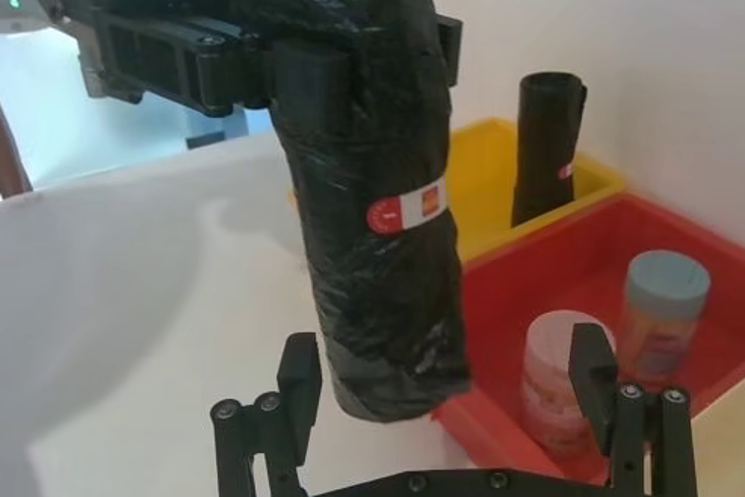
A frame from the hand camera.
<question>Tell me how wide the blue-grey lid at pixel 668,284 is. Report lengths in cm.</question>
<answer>4.8 centimeters</answer>
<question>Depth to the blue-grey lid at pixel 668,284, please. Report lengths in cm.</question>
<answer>36.9 centimeters</answer>
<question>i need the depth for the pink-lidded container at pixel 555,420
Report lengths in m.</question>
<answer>0.338 meters</answer>
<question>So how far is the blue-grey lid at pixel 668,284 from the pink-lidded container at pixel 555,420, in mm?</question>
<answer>112 millimeters</answer>
